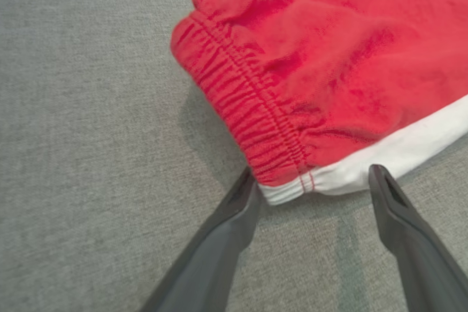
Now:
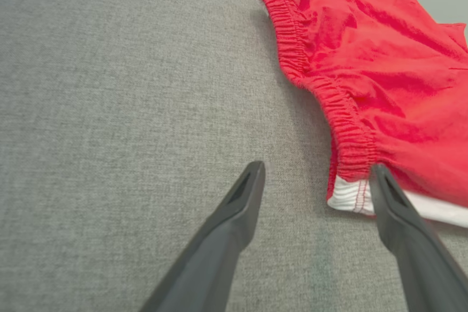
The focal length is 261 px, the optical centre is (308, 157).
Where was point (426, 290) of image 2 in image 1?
on the gripper
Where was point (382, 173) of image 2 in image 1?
on the gripper
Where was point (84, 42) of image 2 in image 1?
out of view
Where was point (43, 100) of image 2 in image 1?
out of view
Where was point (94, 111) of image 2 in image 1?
out of view
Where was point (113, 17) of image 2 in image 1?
out of view
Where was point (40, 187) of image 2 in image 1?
out of view
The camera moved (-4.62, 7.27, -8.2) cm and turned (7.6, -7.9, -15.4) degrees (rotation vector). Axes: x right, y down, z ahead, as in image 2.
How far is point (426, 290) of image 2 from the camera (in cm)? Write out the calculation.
Match in image 1: it moves with the camera, so can't triangulate
Depth by eye: about 6.1 cm
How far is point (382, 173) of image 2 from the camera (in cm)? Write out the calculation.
Match in image 1: it moves with the camera, so can't triangulate
Depth by eye: about 9.5 cm
